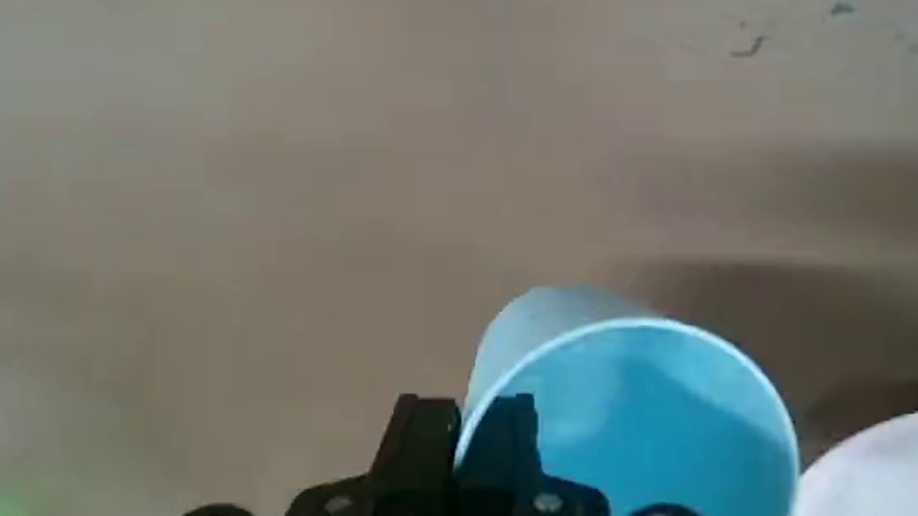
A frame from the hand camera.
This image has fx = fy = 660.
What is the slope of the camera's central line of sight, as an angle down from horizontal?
54 degrees

